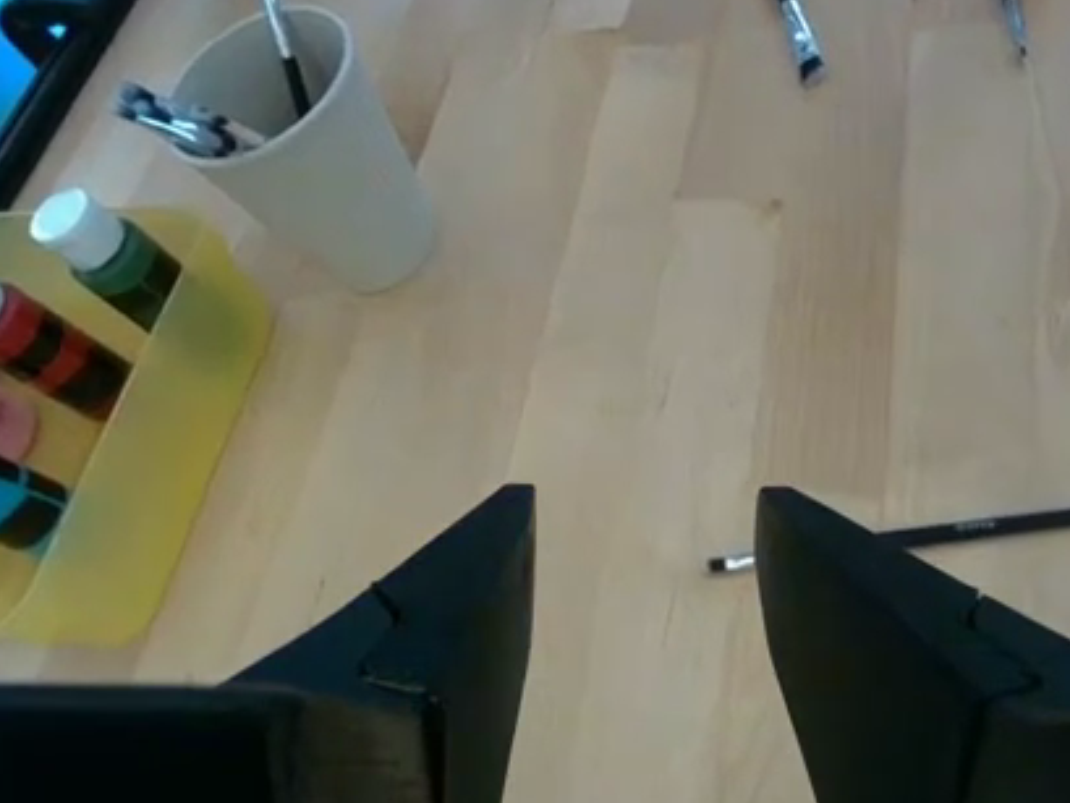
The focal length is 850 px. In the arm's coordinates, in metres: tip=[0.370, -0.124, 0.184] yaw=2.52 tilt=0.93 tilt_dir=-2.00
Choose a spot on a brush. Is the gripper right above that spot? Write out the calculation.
Brush: pixel (937, 532)
Going straight down, the gripper lands at: (749, 746)
Gap right in the image ~ 0.068 m
Gap up in the image ~ 0.062 m
Image right, in the arm's axes = (cos(yaw), sin(yaw)) = (cos(2.52), sin(2.52)) = (-0.813, 0.582)
Image up, in the arm's axes = (-sin(yaw), cos(yaw)) = (-0.582, -0.813)
Move = gap right * image right + gap up * image up = 0.068 * (-0.813, 0.582) + 0.062 * (-0.582, -0.813) = (-0.091, -0.011) m
New position = tip + move = (0.370, -0.124) + (-0.091, -0.011) = (0.279, -0.135) m
Distance to move = sqrt((-0.091)**2 + (-0.011)**2) = 0.092 m
Lined up (within 0.02 m)? 0.092 >= 0.02, so no
